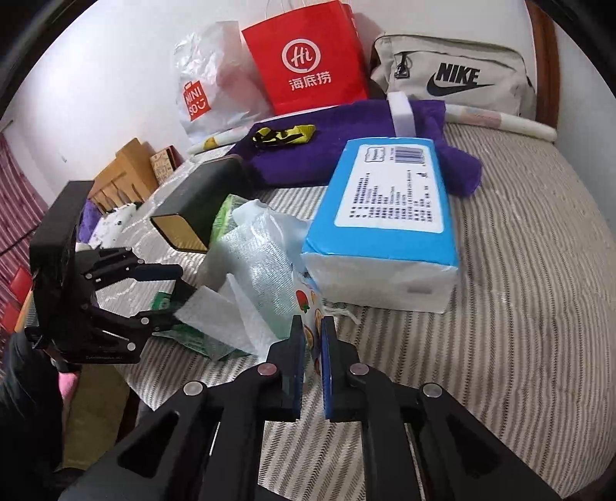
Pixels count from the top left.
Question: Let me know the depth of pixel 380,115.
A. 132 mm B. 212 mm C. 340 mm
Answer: C.

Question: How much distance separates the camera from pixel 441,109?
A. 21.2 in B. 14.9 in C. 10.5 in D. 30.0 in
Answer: C.

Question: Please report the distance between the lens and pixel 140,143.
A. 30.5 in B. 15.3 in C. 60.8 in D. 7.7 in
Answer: A.

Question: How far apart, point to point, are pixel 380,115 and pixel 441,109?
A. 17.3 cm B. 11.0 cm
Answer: B.

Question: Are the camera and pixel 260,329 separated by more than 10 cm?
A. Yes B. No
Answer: A.

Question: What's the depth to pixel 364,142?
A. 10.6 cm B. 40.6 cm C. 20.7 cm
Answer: C.

